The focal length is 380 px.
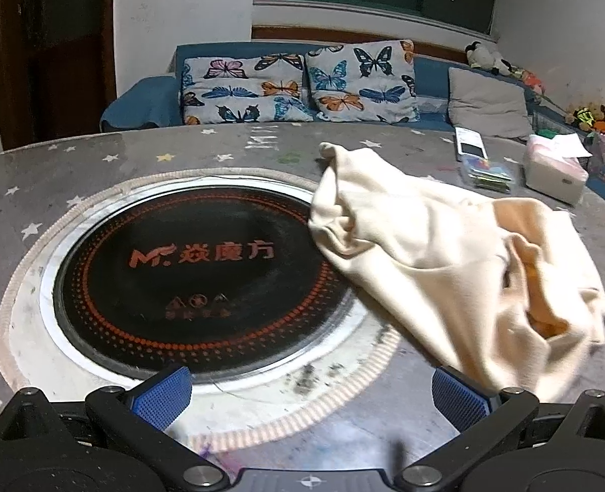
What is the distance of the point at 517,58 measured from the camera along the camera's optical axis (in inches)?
94.00

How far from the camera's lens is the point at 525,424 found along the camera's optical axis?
7.4cm

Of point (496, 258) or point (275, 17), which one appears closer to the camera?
point (496, 258)

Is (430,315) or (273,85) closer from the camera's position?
(430,315)

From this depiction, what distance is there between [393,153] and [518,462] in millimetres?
476

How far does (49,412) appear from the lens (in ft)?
0.230

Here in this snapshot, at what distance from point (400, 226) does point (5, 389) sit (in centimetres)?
29.2

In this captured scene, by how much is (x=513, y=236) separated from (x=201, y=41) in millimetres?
2084

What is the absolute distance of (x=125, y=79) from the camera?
1.825 m

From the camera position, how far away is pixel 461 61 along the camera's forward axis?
7.412 ft

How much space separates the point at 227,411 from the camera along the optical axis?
0.566 feet

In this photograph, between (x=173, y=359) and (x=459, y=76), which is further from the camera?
(x=459, y=76)

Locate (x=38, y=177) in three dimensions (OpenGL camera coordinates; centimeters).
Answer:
(-34.6, 9.7, -39.9)

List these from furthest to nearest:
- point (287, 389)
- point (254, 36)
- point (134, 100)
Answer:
point (254, 36) > point (134, 100) > point (287, 389)

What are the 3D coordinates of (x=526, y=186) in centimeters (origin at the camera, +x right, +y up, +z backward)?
(31.0, 8.9, -45.4)

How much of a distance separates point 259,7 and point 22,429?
8.441ft

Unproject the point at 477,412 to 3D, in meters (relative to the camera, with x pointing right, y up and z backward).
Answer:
(0.053, -0.049, -0.096)

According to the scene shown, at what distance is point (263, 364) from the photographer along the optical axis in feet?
0.660

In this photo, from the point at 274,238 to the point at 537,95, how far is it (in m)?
2.647

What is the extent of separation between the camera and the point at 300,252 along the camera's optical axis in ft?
0.963

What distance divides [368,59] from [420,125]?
0.459m

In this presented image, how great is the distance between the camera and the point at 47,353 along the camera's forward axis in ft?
0.617

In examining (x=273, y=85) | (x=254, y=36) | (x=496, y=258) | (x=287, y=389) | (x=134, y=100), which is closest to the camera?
(x=287, y=389)
